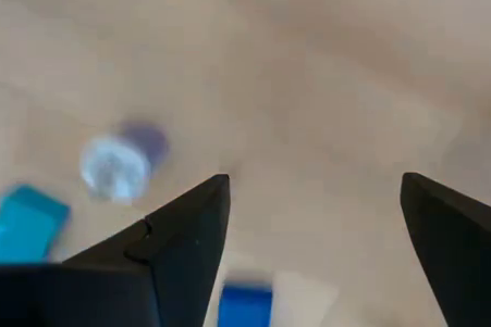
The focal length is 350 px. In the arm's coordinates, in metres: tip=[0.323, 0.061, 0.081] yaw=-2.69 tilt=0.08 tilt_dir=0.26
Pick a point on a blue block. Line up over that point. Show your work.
Blue block: pixel (31, 217)
Going straight down, the gripper lands at: (318, 105)
Gap right in the picture ≈ -0.175 m
Gap up in the picture ≈ -0.071 m
Picture right, in the arm's axes = (cos(yaw), sin(yaw)) = (cos(-2.69), sin(-2.69)) = (-0.900, -0.436)
Picture up, in the arm's axes = (-sin(yaw), cos(yaw)) = (0.436, -0.900)
Move = gap right * picture right + gap up * picture up = -0.175 * (-0.900, -0.436) + (-0.071) * (0.436, -0.900) = (0.127, 0.140) m
Goal = tip + move = (0.323, 0.061) + (0.127, 0.140) = (0.450, 0.201) m
Distance to move = sqrt(0.127^2 + 0.140^2) = 0.189 m
Lined up to begin with (within 0.02 m)? 0.189 >= 0.02, so no
